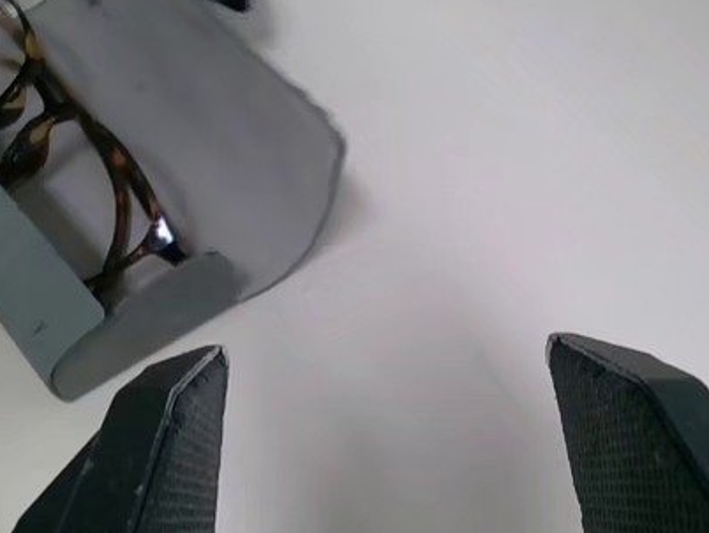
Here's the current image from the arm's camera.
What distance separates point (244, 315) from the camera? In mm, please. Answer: 206mm.
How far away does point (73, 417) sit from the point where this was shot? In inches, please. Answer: 6.9in.
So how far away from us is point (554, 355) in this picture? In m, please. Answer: 0.103m.
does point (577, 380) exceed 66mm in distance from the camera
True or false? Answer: True.
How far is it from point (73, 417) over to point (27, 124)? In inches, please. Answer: 4.3in.
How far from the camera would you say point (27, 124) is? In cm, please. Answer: 23.1cm.
